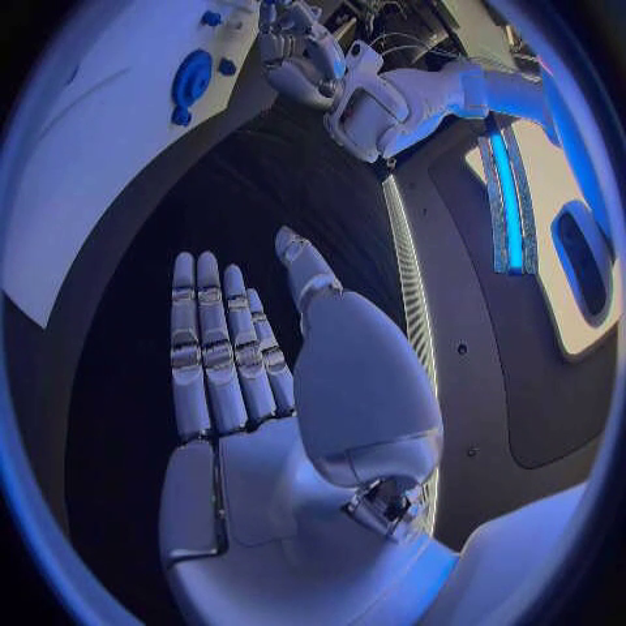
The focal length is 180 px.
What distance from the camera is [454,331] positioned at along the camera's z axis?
3.799 ft

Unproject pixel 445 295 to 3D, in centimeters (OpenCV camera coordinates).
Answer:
(124.5, -12.8, 130.8)

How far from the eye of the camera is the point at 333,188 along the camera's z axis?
1.295 meters

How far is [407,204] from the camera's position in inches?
78.43

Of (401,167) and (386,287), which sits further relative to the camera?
(401,167)

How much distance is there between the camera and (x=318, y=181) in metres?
1.196

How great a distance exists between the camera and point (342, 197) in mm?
1339

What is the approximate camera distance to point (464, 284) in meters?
1.155

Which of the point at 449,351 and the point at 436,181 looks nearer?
the point at 449,351

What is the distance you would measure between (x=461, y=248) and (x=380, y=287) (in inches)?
36.97

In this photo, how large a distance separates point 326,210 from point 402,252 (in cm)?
104.4

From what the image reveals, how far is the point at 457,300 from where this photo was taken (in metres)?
1.196

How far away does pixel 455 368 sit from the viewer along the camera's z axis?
1.070 metres

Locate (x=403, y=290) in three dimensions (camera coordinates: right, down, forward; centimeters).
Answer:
(87.9, -16.8, 147.3)

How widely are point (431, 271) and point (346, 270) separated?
109.0 cm

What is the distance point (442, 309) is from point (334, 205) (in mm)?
1183

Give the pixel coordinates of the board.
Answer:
[104, 157]
